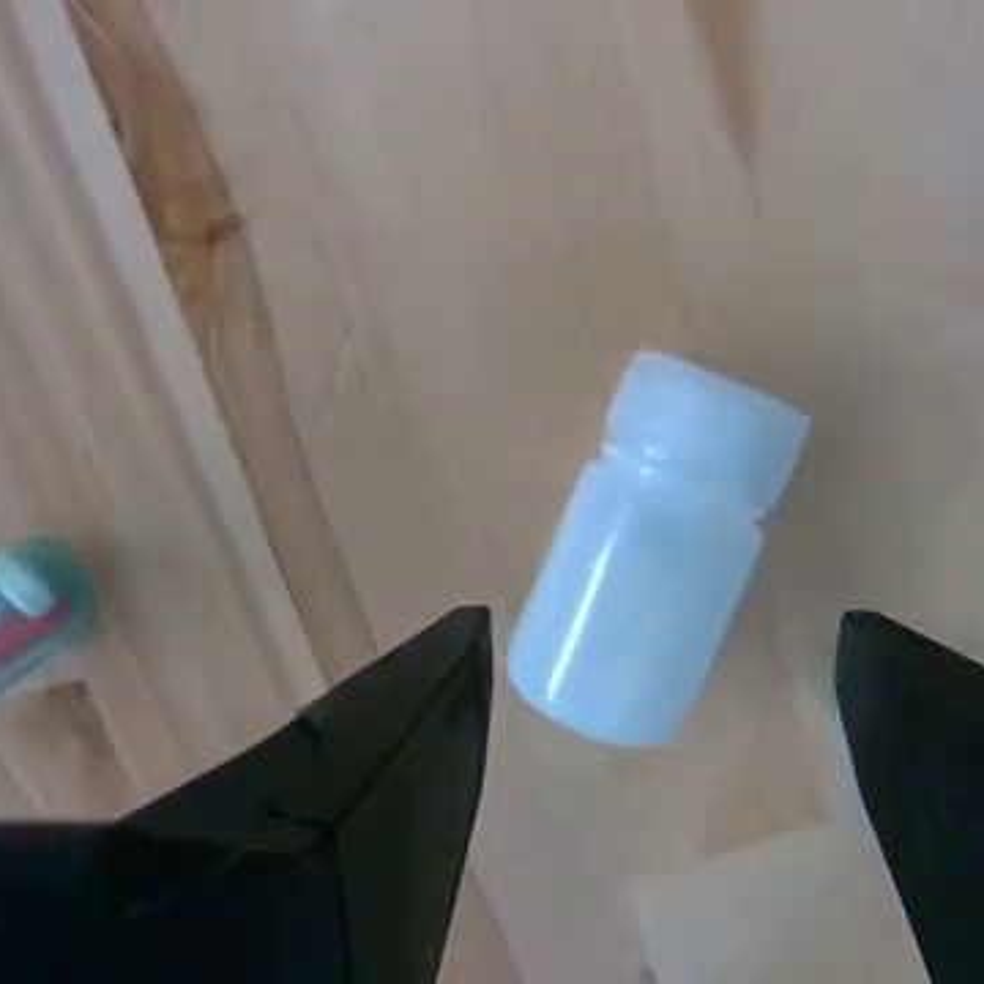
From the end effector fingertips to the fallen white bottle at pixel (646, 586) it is 3.7 centimetres.
